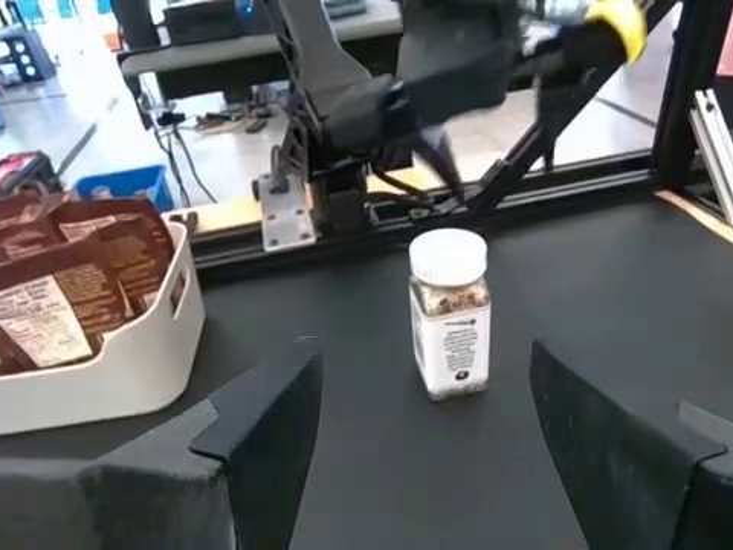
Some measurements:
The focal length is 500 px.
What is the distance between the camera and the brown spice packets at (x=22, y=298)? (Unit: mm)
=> 297 millimetres
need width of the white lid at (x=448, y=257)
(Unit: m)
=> 0.044 metres
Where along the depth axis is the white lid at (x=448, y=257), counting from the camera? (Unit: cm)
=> 28.8 centimetres
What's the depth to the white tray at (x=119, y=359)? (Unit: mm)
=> 310 millimetres
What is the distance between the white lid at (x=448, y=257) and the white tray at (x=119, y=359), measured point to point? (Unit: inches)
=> 8.4 inches
